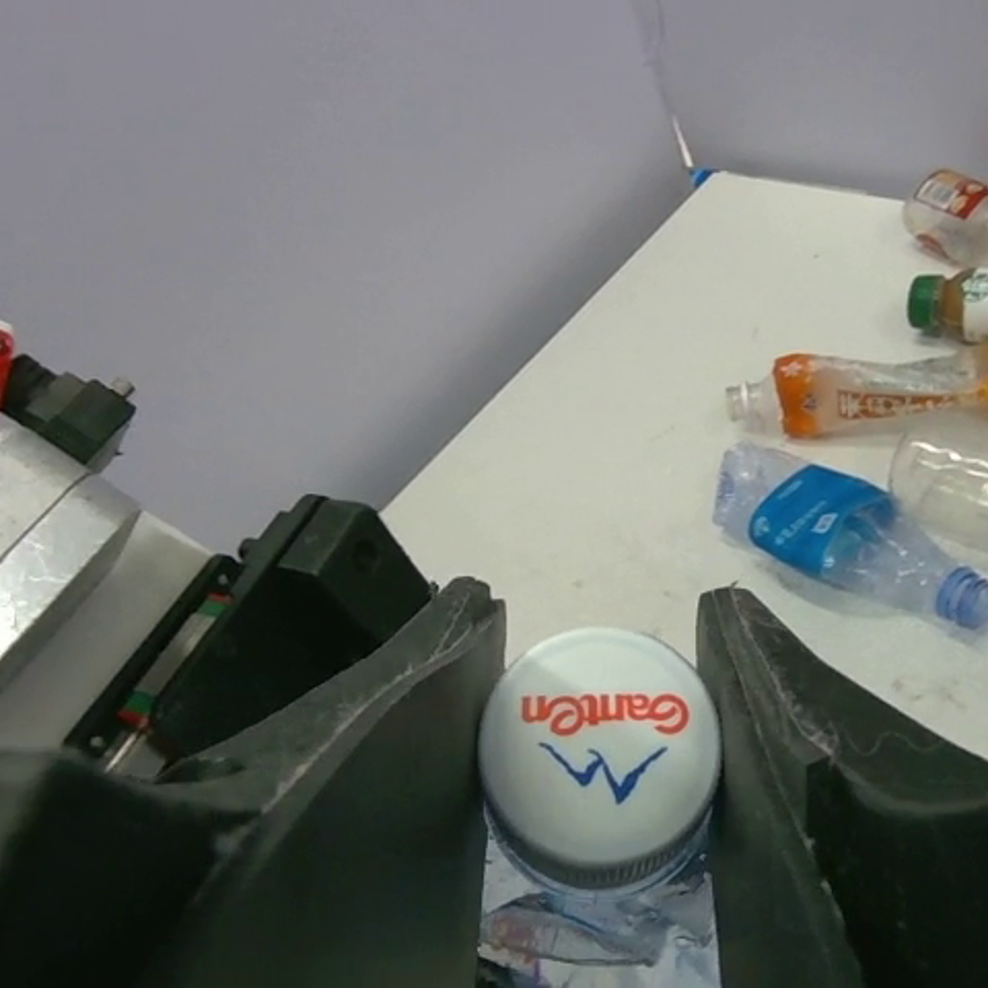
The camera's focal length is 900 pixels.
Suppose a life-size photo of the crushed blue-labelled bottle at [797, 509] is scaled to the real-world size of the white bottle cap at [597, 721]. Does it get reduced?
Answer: yes
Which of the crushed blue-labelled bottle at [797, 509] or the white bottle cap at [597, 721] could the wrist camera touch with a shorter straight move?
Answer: the white bottle cap
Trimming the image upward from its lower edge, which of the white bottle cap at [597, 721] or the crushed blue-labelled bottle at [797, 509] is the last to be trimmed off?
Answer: the crushed blue-labelled bottle
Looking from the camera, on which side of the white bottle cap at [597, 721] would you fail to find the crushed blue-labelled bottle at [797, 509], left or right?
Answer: left
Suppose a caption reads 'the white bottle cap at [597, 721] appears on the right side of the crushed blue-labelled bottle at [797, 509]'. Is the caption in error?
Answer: yes
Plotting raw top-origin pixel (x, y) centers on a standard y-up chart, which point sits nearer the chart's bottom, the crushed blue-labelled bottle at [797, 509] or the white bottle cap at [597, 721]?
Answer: the crushed blue-labelled bottle
